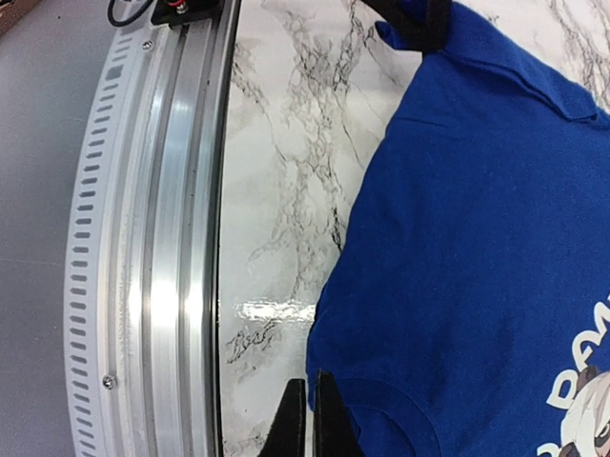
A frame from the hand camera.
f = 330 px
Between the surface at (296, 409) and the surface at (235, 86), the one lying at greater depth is the surface at (235, 86).
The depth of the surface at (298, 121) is 20.9 centimetres.
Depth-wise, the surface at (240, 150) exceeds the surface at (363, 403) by 4.6 centimetres.
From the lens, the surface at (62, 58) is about 26.6 centimetres away.
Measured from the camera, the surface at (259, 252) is 19.6 centimetres away.
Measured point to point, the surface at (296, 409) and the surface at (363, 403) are 11.1 centimetres apart.
